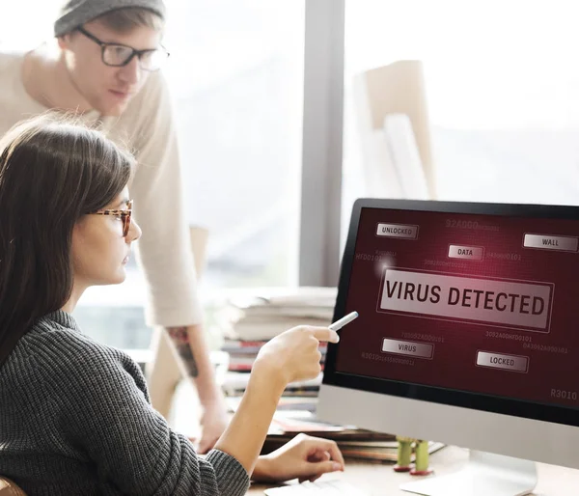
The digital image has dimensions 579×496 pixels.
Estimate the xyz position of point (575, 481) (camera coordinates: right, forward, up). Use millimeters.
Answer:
(510, 1418, -415)

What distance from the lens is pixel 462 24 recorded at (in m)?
2.00

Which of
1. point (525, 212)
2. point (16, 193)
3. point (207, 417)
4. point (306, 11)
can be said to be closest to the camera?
point (16, 193)

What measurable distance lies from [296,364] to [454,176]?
977 millimetres

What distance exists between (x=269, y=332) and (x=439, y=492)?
2.25 feet

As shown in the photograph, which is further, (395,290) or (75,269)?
(395,290)

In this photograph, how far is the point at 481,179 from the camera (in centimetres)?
202

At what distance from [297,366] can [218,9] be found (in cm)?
136

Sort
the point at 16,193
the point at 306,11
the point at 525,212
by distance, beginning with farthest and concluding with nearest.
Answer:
the point at 306,11 → the point at 525,212 → the point at 16,193

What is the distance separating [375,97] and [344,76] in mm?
306

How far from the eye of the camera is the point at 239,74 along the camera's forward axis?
2.30 meters

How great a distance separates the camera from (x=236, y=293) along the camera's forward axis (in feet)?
6.83

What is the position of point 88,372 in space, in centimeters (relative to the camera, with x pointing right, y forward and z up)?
(-26, 104, -16)

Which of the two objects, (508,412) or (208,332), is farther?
(208,332)

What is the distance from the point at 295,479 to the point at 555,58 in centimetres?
116

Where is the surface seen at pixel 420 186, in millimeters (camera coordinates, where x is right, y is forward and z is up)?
(306, 1860, 143)

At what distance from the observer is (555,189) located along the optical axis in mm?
1919

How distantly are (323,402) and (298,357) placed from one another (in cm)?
21

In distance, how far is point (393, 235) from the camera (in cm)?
144

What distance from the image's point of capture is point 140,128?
1853mm

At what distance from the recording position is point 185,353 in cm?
186

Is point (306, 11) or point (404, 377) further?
point (306, 11)

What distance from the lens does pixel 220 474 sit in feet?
3.69
